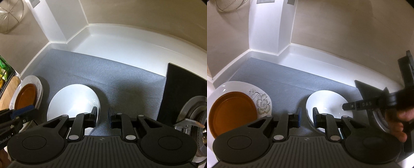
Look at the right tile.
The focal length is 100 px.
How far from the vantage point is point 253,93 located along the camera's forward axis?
0.721ft

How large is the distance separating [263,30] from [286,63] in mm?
180

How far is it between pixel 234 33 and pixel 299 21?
0.291m

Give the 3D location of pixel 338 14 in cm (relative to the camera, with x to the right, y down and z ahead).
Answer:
(13.2, -31.4, 32.2)

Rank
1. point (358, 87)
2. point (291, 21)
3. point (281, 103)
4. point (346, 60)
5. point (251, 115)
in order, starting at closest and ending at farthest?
1. point (251, 115)
2. point (281, 103)
3. point (291, 21)
4. point (358, 87)
5. point (346, 60)

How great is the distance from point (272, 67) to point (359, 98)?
0.359m

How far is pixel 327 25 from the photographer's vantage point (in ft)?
1.208

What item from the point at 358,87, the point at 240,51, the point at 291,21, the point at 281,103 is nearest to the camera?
the point at 281,103

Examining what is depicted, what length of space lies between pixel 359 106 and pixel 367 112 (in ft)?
0.591

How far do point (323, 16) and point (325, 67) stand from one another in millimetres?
247

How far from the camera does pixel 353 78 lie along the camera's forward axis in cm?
44.5

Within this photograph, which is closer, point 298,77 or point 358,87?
point 298,77

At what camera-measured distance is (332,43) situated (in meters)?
0.424

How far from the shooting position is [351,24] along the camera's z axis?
0.337 metres

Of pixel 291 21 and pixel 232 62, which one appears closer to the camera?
pixel 232 62

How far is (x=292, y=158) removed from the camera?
41 mm

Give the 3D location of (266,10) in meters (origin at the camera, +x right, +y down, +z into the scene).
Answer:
(-0.148, -0.265, 0.235)

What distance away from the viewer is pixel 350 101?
31.3 cm

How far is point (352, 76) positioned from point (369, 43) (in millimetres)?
199

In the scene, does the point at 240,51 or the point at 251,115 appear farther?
the point at 240,51

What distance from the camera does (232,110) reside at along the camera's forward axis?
0.602ft

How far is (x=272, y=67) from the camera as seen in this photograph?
0.354 metres

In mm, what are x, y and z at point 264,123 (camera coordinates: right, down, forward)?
(-38, 33, 74)
